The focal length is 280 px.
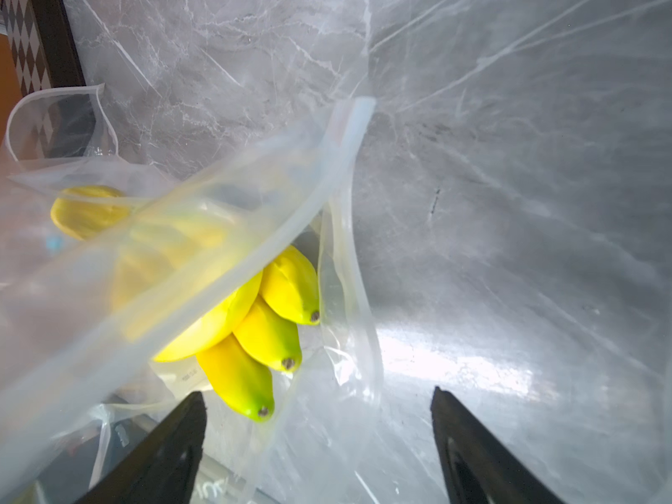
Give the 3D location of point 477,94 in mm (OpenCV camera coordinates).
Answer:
(69, -72, 141)

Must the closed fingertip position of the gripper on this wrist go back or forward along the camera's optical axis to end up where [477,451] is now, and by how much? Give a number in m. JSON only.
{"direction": "back", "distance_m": 0.024}

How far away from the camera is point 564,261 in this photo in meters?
0.13

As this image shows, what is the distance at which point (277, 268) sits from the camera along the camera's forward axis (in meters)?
0.17

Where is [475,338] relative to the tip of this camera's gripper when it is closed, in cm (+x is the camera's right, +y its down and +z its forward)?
(7.9, -0.6, 6.1)

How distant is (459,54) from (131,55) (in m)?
0.37

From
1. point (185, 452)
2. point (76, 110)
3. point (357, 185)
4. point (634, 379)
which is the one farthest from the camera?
point (76, 110)

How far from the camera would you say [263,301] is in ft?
0.57

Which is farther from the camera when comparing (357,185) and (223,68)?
(223,68)

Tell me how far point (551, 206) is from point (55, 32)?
0.63 metres

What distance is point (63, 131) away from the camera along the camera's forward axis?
1.252 feet

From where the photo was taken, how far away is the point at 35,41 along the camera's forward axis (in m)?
0.38

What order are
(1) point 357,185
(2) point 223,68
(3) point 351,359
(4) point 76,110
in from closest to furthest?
(1) point 357,185 < (3) point 351,359 < (2) point 223,68 < (4) point 76,110

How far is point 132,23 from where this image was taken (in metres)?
0.30

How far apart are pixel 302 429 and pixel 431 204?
198 millimetres

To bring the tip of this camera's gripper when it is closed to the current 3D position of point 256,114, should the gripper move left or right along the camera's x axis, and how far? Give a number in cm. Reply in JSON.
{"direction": "left", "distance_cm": 5.9}

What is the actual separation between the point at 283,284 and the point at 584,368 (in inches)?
5.86

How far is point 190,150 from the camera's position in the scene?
273 millimetres

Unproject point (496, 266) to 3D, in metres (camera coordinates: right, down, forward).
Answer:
(0.080, 0.006, 0.147)

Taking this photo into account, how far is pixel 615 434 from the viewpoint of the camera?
13.2 cm

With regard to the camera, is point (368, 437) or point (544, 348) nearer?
point (544, 348)

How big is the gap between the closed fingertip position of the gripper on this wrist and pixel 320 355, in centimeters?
12.4

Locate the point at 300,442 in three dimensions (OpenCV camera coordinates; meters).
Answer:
(-0.031, 0.150, 0.241)

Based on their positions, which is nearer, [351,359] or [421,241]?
[421,241]

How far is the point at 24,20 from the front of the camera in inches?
15.62

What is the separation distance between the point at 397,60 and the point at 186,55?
0.22 m

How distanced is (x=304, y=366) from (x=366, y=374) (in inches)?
2.23
